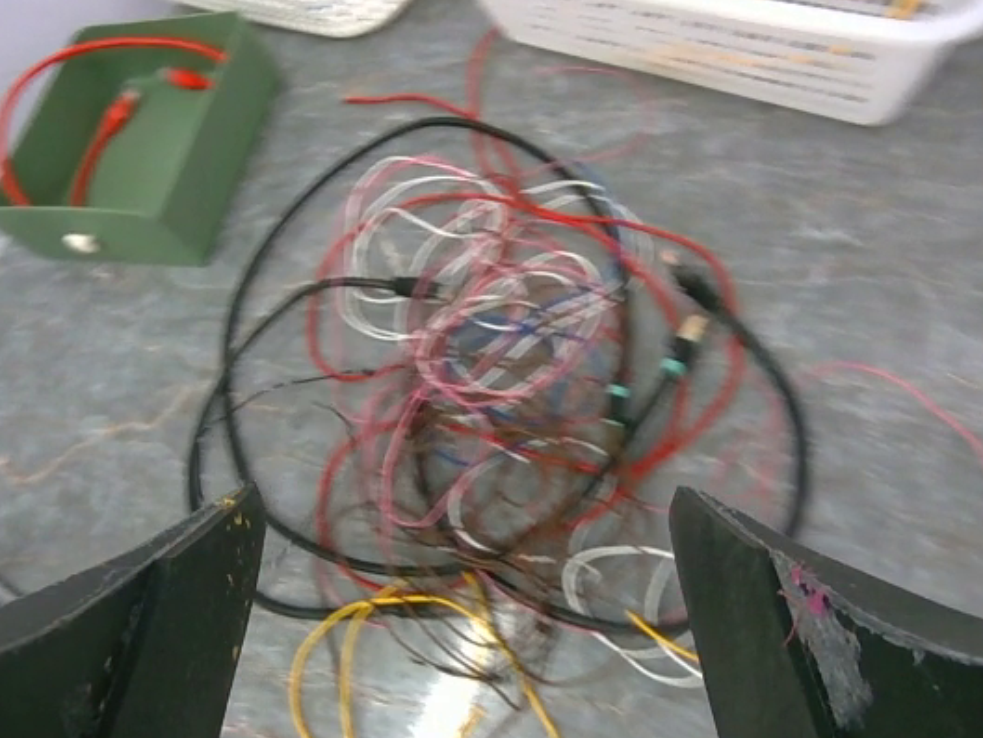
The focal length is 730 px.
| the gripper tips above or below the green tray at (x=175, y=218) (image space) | below |
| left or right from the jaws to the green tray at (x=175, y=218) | left |
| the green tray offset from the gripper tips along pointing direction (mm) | 353 |
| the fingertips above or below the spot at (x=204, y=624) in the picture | above |
